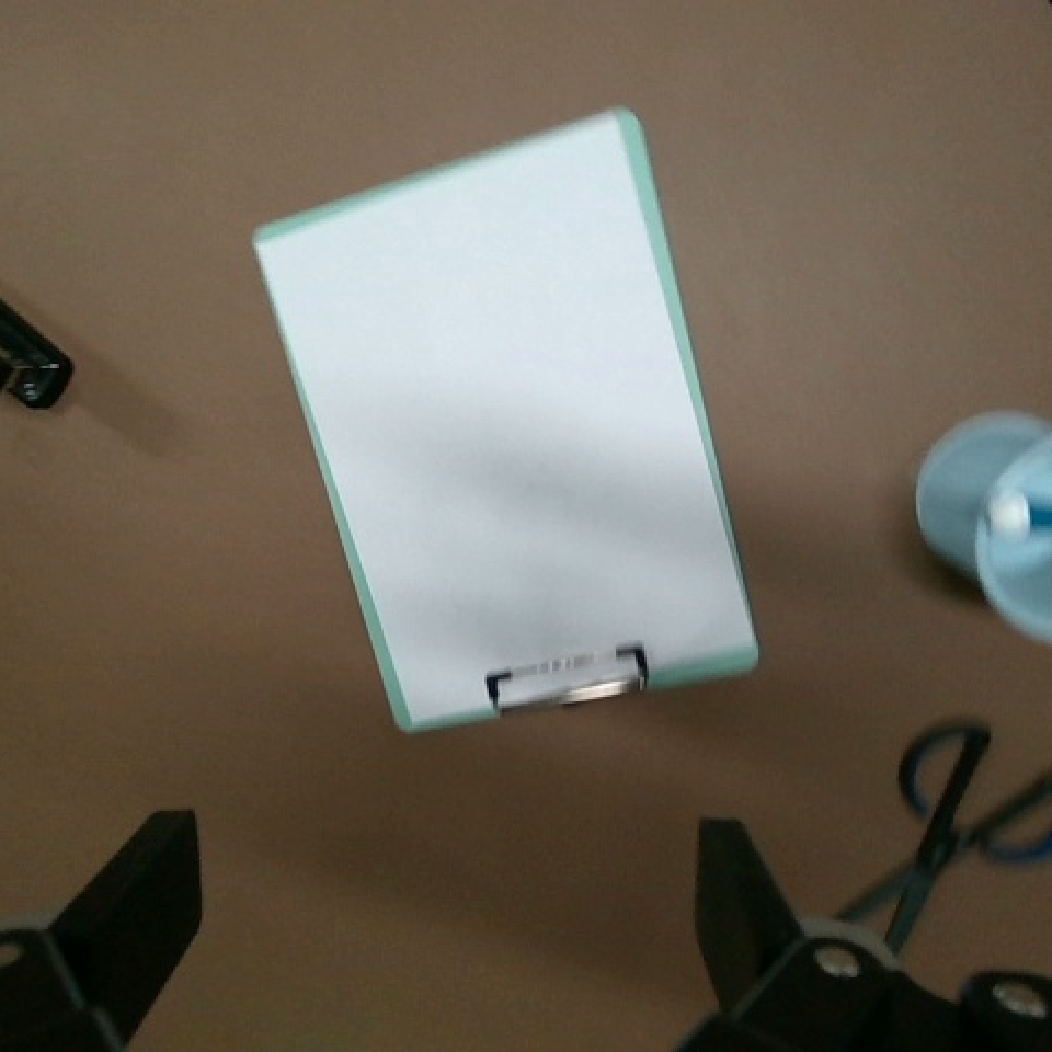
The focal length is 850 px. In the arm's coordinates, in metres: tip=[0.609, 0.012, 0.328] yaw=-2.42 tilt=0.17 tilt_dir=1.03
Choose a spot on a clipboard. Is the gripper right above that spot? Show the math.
Clipboard: pixel (478, 307)
Spot straight below the gripper: (580, 538)
Offset right in the picture ≈ -0.056 m
Offset up in the picture ≈ 0.129 m
Picture right, in the arm's axes = (cos(yaw), sin(yaw)) = (cos(-2.42), sin(-2.42)) = (-0.751, -0.661)
Picture up, in the arm's axes = (-sin(yaw), cos(yaw)) = (0.661, -0.751)
Move = offset right * picture right + offset up * picture up = -0.056 * (-0.751, -0.661) + 0.129 * (0.661, -0.751) = (0.127, -0.060) m
Goal = tip + move = (0.609, 0.012) + (0.127, -0.060) = (0.736, -0.048) m
Distance to move = sqrt(0.127^2 + (-0.060)^2) = 0.140 m
Lined up (within 0.02 m)? 0.140 >= 0.02, so no
